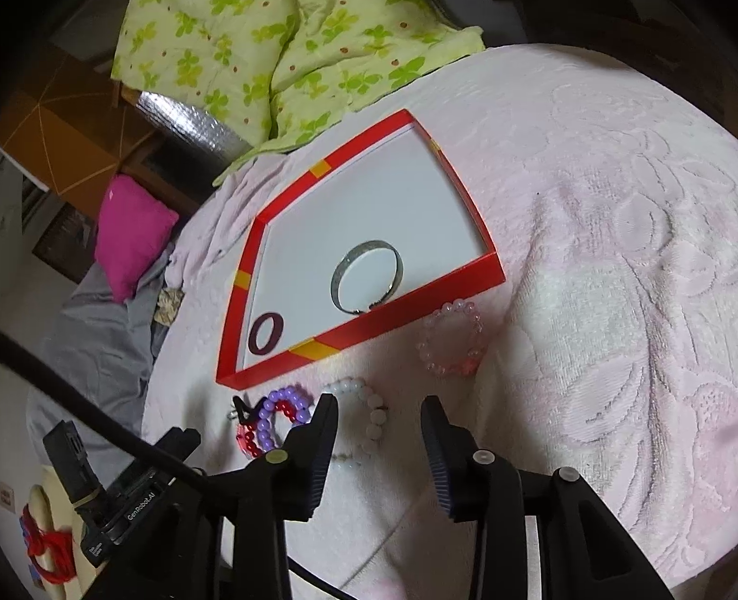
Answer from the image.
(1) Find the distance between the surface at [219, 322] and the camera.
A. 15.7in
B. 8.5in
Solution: A.
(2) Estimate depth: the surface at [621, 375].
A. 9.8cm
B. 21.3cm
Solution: A.
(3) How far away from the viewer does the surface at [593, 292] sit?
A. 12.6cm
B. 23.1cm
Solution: A.
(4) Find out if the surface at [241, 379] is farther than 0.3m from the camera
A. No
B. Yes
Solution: A.
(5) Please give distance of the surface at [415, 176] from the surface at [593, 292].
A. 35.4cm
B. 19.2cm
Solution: B.
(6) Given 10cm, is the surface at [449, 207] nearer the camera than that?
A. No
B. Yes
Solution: A.
